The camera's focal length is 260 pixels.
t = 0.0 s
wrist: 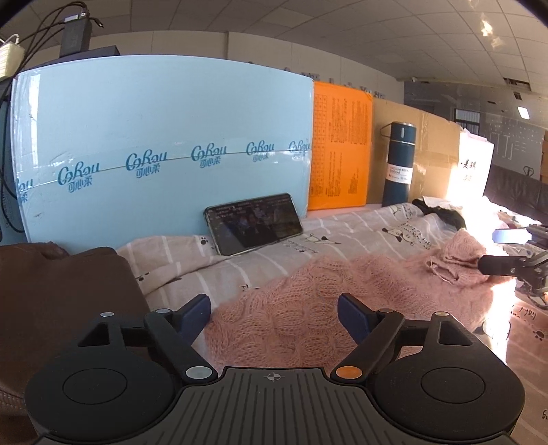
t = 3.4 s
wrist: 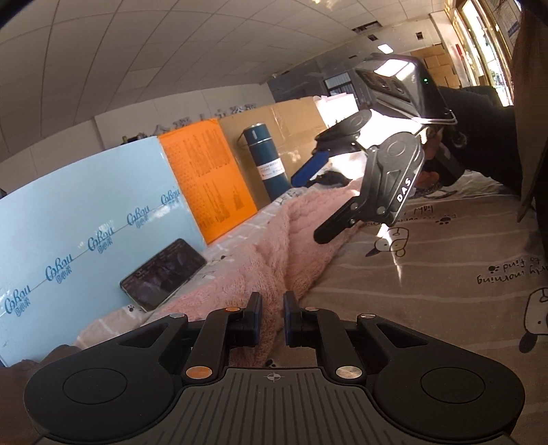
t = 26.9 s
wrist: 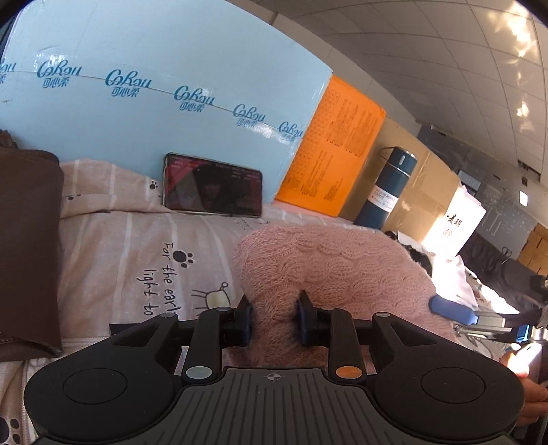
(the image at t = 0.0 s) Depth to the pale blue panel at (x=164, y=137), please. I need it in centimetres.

28.0

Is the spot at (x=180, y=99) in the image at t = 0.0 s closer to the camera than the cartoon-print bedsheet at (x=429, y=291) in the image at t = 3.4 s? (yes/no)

No.

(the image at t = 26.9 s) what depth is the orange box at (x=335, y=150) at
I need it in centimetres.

51.4

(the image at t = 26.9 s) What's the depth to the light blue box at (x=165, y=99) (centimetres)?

25.1

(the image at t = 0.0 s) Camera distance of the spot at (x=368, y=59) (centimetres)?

400.4

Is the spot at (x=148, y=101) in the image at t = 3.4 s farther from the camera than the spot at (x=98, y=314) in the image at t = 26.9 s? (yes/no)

Yes.

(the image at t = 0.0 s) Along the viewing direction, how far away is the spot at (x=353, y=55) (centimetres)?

393.0

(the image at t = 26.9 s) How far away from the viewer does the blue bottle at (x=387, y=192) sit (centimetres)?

53.0

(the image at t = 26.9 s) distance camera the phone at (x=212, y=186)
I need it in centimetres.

33.8

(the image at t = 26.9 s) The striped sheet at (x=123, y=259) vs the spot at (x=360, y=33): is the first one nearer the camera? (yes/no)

Yes.

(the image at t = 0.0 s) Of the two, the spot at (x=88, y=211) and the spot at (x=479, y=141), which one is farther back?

spot at (x=479, y=141)

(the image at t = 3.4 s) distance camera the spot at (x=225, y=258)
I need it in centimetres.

42.5

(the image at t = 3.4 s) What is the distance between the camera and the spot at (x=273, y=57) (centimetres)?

423.2

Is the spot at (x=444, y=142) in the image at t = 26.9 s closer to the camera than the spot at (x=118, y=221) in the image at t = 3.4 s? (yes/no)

No.

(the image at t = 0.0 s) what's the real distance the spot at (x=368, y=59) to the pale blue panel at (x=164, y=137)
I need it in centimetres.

544.4

